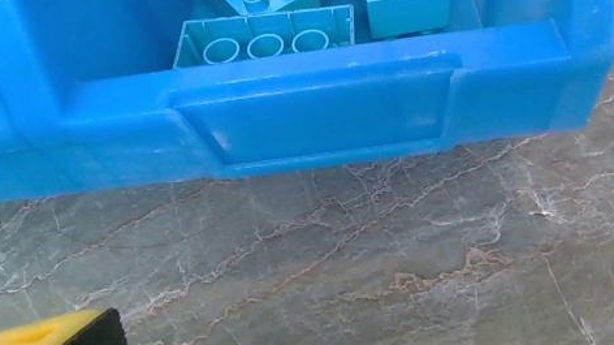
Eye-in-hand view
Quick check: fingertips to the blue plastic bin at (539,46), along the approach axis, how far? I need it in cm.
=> About 4.7 cm along the axis.
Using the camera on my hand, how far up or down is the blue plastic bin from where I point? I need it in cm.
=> A correction of 4.1 cm up.
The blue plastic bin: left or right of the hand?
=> I'm going with right.
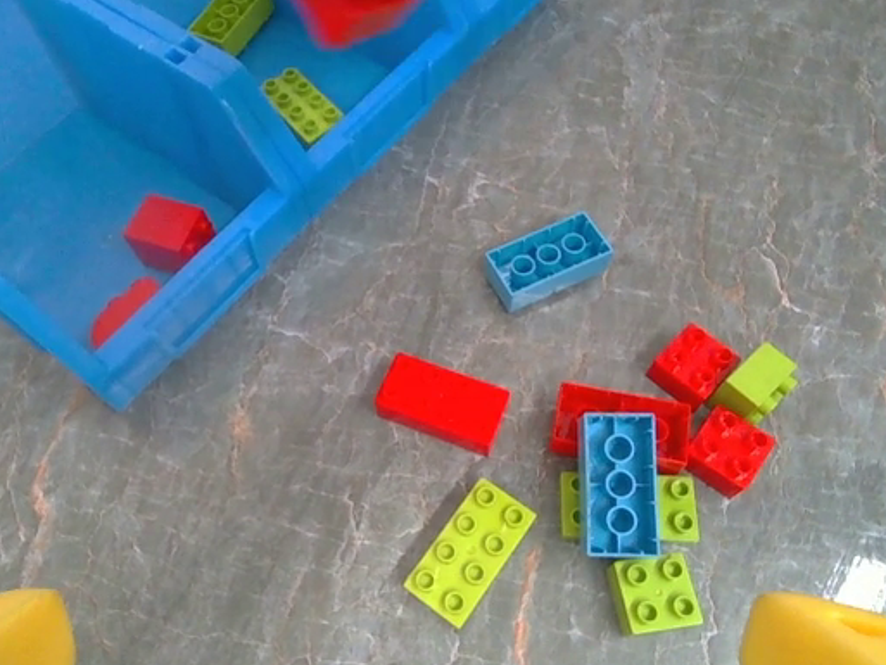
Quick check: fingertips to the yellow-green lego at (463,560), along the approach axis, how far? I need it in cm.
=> About 17.5 cm along the axis.
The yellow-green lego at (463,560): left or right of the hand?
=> I'm going with right.
